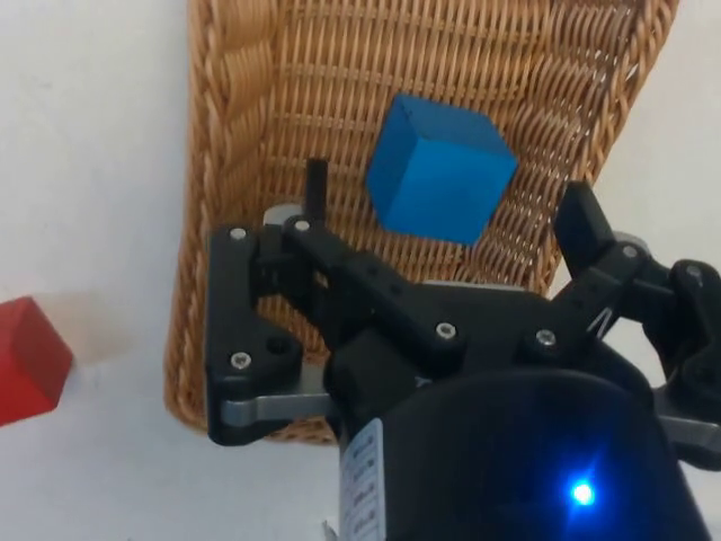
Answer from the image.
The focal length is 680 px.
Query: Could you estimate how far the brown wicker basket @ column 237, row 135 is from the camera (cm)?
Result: 31.1
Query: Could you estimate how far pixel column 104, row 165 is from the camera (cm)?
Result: 35.9
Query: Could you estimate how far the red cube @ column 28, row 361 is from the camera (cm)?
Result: 37.6
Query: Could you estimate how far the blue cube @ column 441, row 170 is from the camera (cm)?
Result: 30.8
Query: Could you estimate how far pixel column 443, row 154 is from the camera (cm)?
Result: 30.3
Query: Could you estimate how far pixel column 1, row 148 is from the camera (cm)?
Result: 34.6
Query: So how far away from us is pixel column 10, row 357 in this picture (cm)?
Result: 36.2
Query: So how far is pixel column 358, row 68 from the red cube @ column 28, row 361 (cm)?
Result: 23.6
